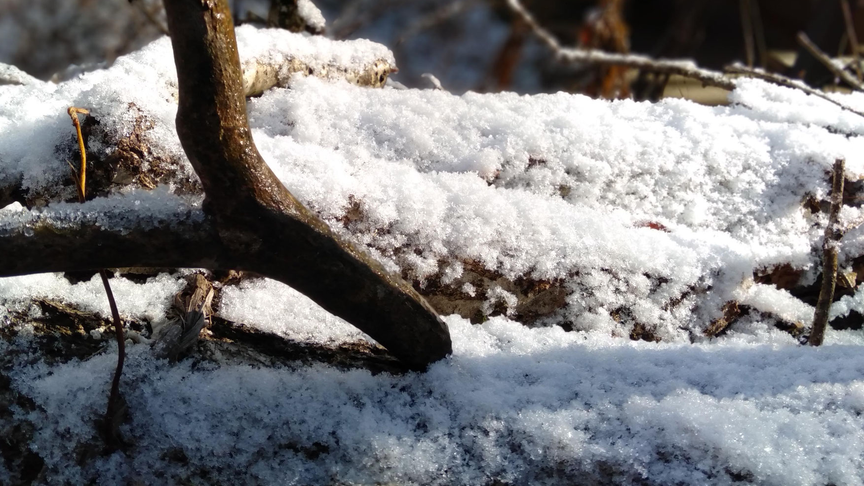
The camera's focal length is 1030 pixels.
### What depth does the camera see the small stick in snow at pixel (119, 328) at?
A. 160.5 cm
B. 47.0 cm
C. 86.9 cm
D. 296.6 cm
B

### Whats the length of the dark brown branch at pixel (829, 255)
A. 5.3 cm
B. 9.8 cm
B

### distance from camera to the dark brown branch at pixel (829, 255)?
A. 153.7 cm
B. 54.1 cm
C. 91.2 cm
B

